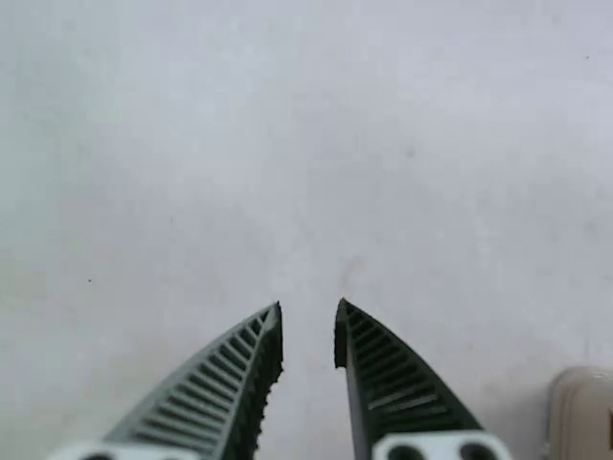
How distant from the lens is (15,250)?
17.2cm

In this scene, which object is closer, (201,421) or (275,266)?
(201,421)

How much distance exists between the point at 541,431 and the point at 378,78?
17.0cm

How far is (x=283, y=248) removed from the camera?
0.18 metres

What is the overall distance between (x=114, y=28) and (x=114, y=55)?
1.2 centimetres

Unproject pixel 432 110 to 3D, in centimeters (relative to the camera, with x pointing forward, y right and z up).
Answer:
(20.0, 6.2, 5.2)

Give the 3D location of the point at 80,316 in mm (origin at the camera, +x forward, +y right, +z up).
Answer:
(172, -85, -36)

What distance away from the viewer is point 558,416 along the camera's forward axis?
0.18 meters

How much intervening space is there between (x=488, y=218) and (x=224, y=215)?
117mm

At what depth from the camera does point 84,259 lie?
17.4cm

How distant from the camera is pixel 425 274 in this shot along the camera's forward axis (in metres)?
0.19

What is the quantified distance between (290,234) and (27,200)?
0.349 ft

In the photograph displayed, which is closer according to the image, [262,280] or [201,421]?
[201,421]

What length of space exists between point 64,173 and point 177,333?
7.9 centimetres

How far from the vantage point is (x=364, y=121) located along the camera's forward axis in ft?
0.64

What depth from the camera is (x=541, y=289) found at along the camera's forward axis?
19.6cm

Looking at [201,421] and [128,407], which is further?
[128,407]

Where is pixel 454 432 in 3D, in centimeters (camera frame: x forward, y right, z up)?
(7.4, 2.7, -3.5)

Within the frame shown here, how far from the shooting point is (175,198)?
18.1 cm

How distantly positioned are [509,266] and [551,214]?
0.03m

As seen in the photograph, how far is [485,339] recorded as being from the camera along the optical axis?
0.19m
